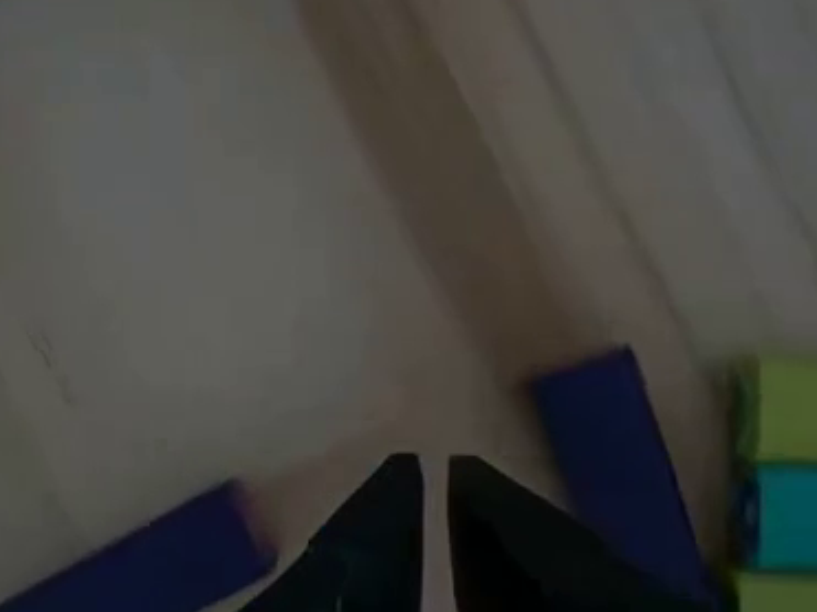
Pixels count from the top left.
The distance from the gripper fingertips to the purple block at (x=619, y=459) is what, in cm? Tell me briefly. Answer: It's 7.1 centimetres.
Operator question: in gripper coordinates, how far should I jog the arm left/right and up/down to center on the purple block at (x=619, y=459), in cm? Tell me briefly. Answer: Move 4.7 centimetres to the right and 2.2 centimetres down.
